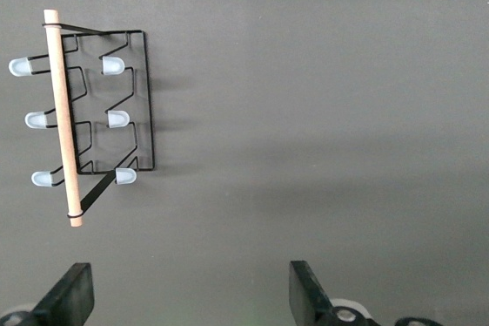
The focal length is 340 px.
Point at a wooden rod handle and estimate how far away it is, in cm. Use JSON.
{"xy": [50, 15], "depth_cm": 35.4}
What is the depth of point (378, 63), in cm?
53.0
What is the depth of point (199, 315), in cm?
65.4
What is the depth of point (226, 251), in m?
0.62
